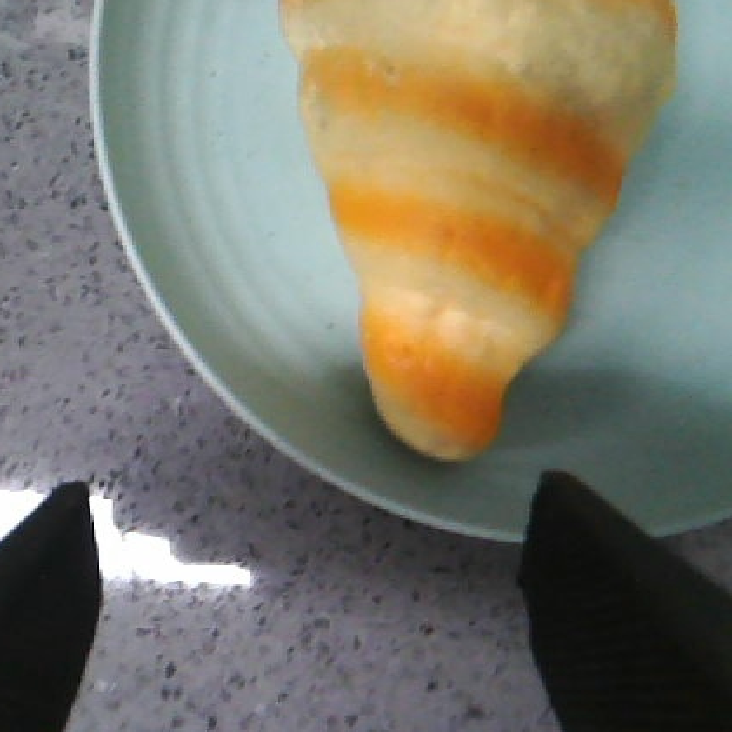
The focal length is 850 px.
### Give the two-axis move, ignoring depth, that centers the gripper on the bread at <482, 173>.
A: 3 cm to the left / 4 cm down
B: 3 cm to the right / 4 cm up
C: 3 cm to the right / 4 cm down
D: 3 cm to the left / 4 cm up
B

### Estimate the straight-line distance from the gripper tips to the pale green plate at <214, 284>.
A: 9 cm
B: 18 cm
A

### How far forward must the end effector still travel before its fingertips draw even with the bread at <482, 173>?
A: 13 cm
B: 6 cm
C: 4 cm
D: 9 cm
B

